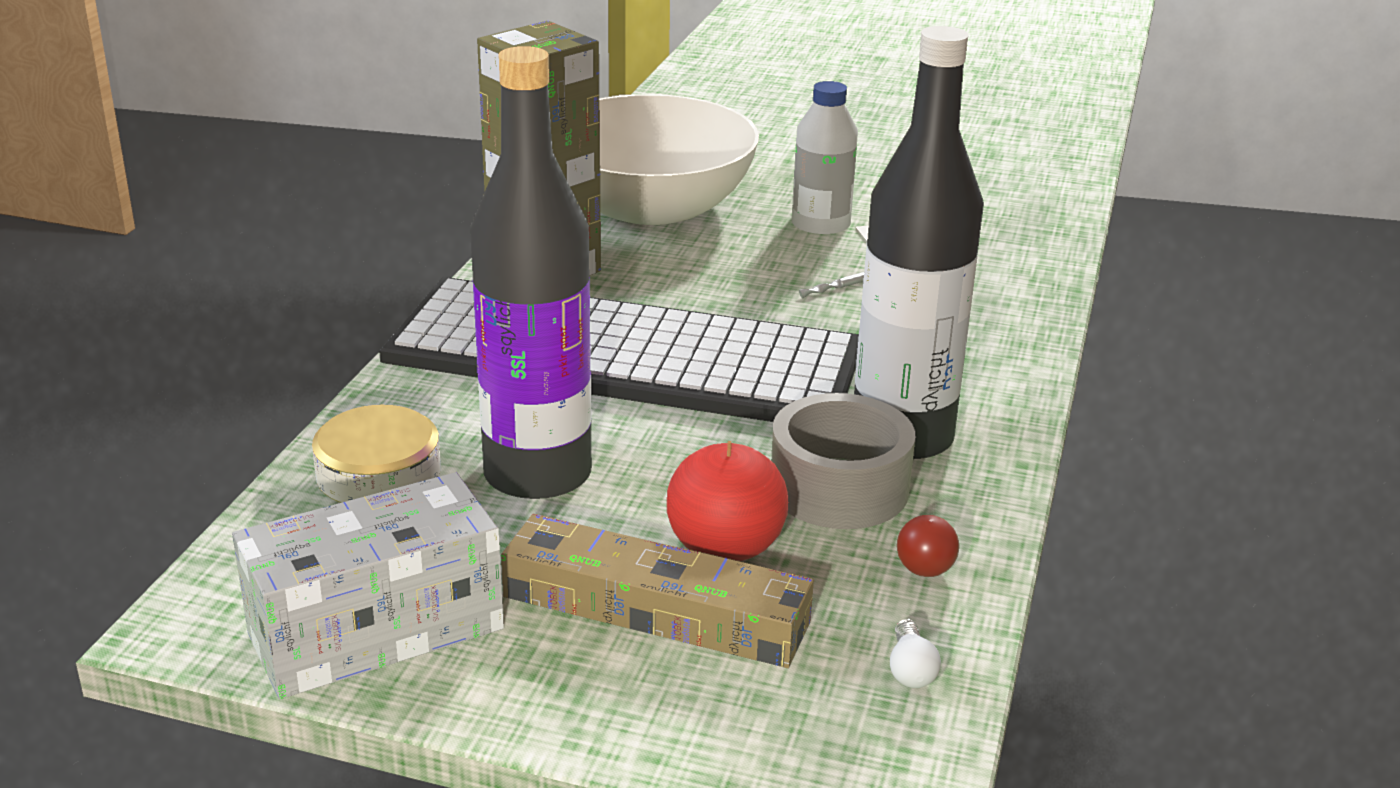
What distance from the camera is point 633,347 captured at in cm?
124.3

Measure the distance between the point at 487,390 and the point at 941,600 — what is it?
327 mm

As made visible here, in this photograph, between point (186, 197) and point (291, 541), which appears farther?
point (186, 197)

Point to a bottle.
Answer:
(531,300)

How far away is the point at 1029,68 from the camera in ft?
6.10

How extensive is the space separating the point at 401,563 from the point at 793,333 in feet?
1.49

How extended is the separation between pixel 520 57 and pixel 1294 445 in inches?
83.38

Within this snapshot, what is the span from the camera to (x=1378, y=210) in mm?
3538

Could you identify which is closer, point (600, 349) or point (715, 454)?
point (715, 454)

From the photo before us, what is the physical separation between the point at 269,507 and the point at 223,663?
159mm

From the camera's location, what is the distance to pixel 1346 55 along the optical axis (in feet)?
11.09

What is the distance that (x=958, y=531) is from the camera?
1.07 metres

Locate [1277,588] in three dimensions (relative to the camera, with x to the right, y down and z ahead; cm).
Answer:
(86.3, 29.1, 239.6)

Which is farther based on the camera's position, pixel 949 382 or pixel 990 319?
pixel 990 319

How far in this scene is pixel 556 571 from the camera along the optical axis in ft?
3.20

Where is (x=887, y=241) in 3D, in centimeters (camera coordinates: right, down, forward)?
(12.5, -10.2, 107.2)

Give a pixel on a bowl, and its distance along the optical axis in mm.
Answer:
(670,149), 1559 mm

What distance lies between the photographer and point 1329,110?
3.44 metres

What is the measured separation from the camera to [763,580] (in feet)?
3.17
